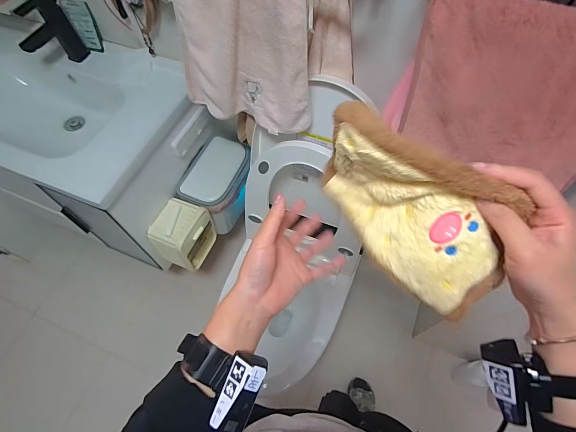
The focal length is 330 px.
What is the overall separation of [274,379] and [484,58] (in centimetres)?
97.3

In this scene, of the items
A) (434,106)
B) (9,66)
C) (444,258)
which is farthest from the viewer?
(9,66)

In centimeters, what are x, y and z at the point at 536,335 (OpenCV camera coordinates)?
(21.3, 10.3, 28.7)

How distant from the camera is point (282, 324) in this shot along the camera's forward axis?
1179 mm

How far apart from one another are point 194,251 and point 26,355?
0.885 meters

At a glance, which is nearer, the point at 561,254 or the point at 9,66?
the point at 561,254

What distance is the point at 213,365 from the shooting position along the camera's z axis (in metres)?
0.321

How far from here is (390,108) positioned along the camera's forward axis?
0.741 metres

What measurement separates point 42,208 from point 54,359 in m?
0.627

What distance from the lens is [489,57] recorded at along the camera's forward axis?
484mm

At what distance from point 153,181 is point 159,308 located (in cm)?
95.9

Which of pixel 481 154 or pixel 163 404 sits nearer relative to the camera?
pixel 163 404

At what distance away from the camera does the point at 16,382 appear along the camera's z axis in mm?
1283

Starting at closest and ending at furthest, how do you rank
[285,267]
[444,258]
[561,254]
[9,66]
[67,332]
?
[561,254]
[444,258]
[285,267]
[9,66]
[67,332]

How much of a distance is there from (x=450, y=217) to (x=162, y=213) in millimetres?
870

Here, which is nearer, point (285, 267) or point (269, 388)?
point (285, 267)

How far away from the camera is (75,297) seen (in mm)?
1468

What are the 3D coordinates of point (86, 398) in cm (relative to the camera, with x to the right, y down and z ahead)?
(-83.2, 75.4, 138.1)

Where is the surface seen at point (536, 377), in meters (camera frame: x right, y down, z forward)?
(0.202, 0.131, 0.272)

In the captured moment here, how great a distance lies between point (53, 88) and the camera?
102.8 cm

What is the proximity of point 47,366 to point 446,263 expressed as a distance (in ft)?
5.406

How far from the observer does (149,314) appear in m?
1.633

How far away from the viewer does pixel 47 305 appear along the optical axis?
1.396m
